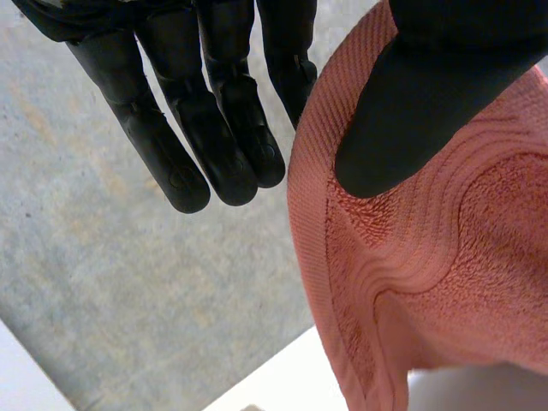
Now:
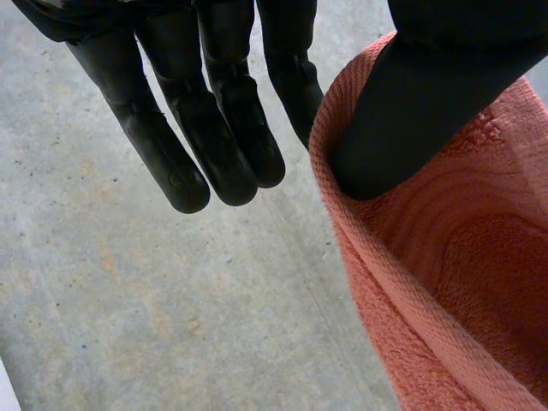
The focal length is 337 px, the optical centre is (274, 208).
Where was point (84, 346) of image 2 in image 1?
[28, 214]
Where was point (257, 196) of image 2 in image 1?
hidden
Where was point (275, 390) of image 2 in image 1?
[247, 244]
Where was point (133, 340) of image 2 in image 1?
[84, 204]
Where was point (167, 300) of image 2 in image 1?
[116, 158]
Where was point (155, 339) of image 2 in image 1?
[110, 201]
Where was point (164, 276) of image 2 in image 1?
[108, 131]
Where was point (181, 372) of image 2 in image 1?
[144, 234]
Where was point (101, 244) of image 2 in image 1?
[21, 97]
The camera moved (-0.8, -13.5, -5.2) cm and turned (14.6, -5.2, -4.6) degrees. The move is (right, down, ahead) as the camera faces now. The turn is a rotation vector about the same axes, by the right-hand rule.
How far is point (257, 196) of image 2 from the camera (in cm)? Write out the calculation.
Match in image 1: hidden, so can't triangulate
Estimated depth ≈ 73.0 cm
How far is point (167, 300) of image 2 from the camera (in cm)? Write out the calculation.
Match in image 1: (116, 158)
Lens distortion: small
With the camera's turn undone = (116, 158) rotated by (-14.6, 5.2, 4.6) degrees = (154, 234)
Shift in y = 234 − 300 = -66 px
Pixels from centre = 234 − 208 = 26 px
Depth = (focal length × move down − pixels from centre × move ahead) ÷ shift = (337 × (-13.5) − 26 × (-5.2)) ÷ (-66) = (-4549.5 − (-135.2)) ÷ (-66) = -4414.3 ÷ (-66) = 66.9 cm
